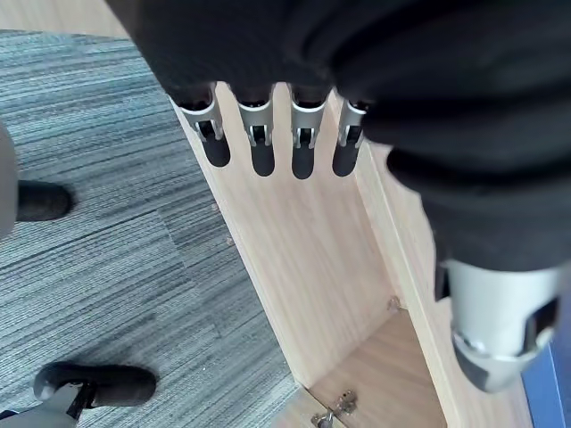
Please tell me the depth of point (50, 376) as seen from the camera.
45.3 centimetres
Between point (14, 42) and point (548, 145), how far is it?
74.0 centimetres
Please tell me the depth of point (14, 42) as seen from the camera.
46.1 centimetres
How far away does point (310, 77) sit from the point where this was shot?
6.7 centimetres
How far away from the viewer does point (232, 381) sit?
62.3 centimetres
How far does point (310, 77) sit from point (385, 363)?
69.7 centimetres
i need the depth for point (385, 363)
62.5 centimetres
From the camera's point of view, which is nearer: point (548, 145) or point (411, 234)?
point (548, 145)
